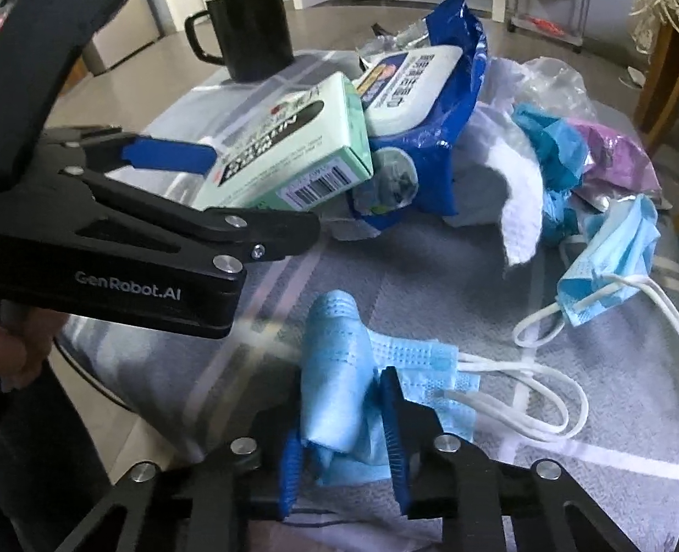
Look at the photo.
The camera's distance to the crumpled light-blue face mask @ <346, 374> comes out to 101 mm.
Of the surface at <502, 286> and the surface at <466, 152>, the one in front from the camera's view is the surface at <466, 152>.
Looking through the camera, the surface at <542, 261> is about 158 mm away.
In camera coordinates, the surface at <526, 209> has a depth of 117 mm.
